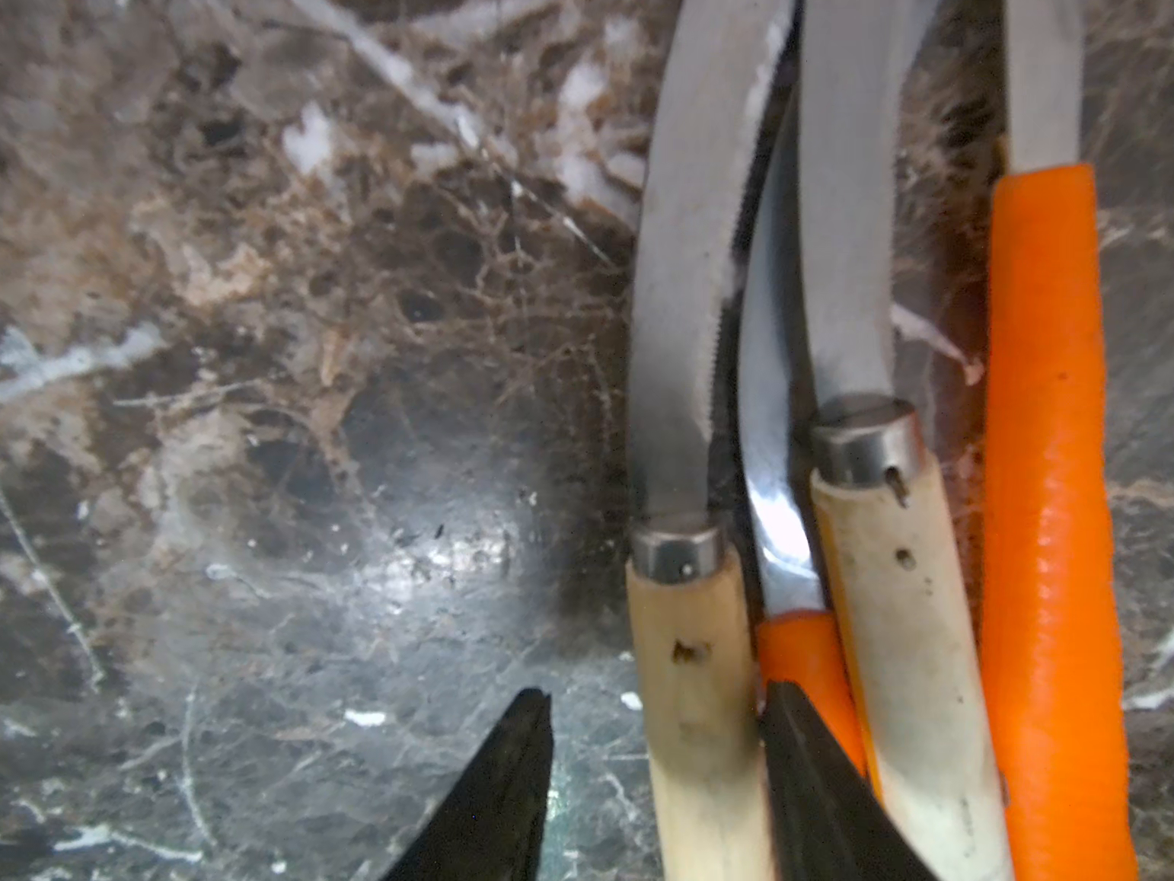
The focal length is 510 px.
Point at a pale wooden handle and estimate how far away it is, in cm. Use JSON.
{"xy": [688, 622], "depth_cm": 8.4}
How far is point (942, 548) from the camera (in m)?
0.083
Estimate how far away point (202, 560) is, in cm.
9.8
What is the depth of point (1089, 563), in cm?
8.9
